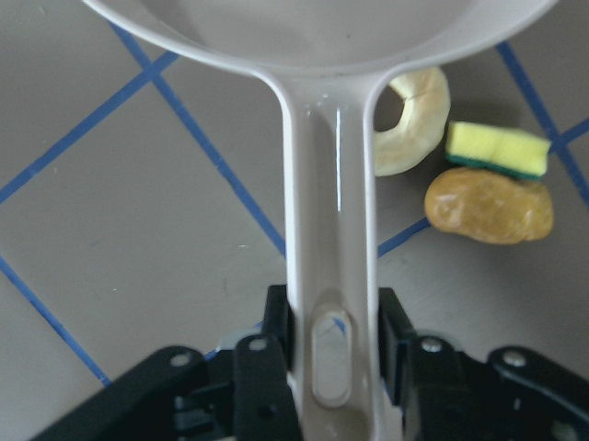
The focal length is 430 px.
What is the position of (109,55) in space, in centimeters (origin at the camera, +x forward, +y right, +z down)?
(34.8, -15.5, -13.4)

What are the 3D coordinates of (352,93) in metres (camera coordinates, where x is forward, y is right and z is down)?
(0.144, 0.018, -0.043)

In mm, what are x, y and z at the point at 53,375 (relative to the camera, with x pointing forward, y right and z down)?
(401, -231, 148)

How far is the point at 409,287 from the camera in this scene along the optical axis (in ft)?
1.226

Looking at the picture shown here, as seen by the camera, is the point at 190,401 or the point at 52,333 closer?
the point at 190,401

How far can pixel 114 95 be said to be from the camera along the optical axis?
0.352 meters

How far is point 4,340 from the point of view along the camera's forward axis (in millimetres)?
399

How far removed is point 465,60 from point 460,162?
8.7 centimetres

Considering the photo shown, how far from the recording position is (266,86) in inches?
13.58

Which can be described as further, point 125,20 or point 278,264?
point 278,264

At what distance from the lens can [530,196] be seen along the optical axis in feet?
0.995

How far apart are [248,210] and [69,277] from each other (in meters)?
0.177

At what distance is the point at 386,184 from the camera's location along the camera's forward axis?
357mm

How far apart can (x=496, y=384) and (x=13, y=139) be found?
0.405 meters

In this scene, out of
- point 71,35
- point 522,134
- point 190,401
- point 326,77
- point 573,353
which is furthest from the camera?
point 573,353

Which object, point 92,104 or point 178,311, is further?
point 178,311

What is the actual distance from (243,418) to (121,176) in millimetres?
324

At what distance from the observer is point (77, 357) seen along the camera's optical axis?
15.66 inches

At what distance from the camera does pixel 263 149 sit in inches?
13.97

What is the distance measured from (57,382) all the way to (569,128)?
1.662 feet

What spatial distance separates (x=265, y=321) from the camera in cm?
12.9

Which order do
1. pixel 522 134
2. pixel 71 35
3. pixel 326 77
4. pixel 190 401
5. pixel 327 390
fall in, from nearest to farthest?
pixel 190 401 → pixel 326 77 → pixel 327 390 → pixel 522 134 → pixel 71 35

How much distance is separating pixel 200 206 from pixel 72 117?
0.130 m
